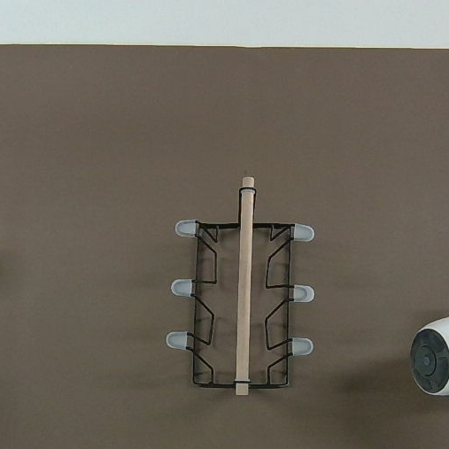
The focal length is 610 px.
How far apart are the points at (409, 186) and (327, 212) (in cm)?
12.6
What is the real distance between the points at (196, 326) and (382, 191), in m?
0.332
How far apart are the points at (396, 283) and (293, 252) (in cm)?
15.1
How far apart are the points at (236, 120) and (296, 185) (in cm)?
13.1
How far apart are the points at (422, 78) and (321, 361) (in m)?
0.445
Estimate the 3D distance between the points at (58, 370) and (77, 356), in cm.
3.2
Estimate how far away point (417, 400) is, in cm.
84.2
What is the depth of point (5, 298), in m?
0.856
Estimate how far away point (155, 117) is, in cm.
88.9
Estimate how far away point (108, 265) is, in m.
0.867
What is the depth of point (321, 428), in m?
0.840
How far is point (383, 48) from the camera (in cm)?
89.8
